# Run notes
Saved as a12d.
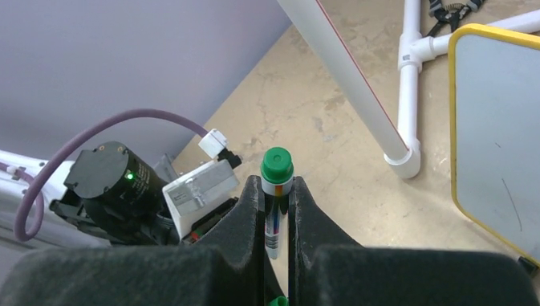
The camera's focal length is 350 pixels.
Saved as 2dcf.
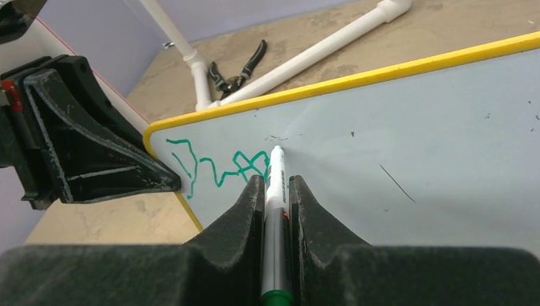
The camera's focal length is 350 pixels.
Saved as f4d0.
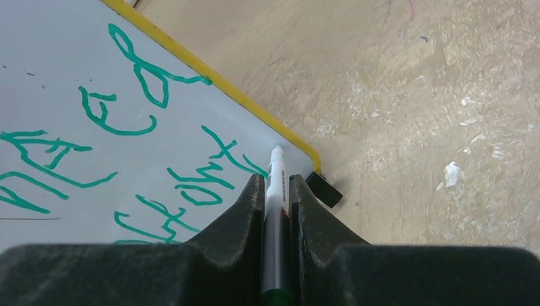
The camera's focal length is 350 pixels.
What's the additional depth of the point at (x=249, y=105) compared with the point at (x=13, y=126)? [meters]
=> about 0.045 m
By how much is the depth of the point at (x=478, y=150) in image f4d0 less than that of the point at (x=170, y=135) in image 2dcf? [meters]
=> 0.039 m
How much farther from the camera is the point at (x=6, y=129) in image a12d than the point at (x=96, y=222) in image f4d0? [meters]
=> 0.435 m
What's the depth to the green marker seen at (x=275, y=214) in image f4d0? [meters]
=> about 0.114 m
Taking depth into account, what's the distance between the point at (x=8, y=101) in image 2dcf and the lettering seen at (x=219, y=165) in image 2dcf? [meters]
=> about 0.139 m
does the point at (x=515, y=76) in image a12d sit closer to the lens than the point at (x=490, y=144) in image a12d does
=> yep
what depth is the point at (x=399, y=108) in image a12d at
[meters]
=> about 0.465 m
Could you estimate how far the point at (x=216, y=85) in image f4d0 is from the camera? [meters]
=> about 0.195 m
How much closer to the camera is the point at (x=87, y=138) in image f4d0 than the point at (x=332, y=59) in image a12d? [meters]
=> 0.105 m
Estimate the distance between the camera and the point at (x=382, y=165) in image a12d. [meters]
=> about 0.464 m
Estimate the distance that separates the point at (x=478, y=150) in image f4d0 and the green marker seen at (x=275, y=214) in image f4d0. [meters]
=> about 0.171 m
